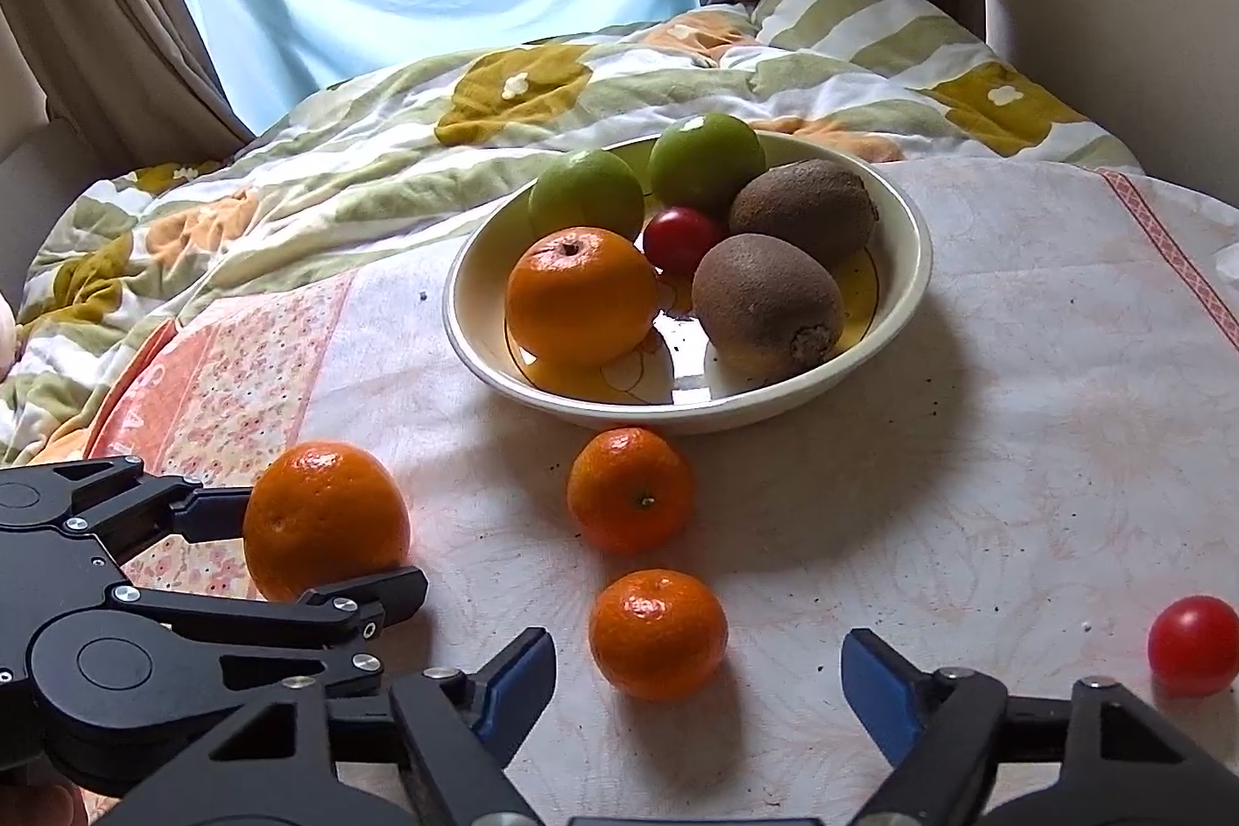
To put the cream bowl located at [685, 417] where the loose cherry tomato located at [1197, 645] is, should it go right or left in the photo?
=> right
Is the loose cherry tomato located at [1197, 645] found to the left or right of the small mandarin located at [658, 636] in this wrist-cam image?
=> right
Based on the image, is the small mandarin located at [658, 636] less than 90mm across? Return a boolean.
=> True
